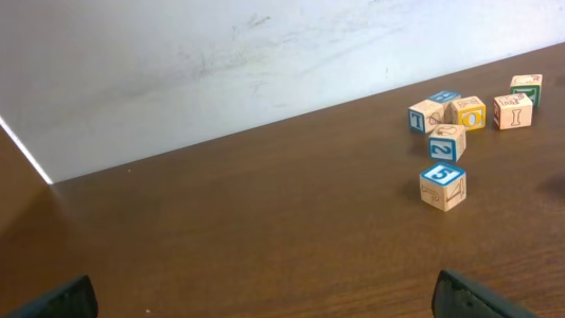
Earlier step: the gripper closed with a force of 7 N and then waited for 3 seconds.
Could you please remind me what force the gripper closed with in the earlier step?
The gripper closed with a force of 7 N.

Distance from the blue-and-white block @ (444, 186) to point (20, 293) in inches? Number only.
19.9

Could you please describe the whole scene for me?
Several wooden alphabet and number blocks sit on a dark brown wooden surface, mostly towards the upper right. A pale, plain surface runs along the far edge behind them. Two dark gripper tips are visible at the bottom of the view.

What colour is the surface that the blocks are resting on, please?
The surface is dark brown.

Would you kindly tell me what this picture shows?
It shows a small group of wooden toy blocks with printed letters and numbers on a wooden surface, seen from between the tips of a gripper.

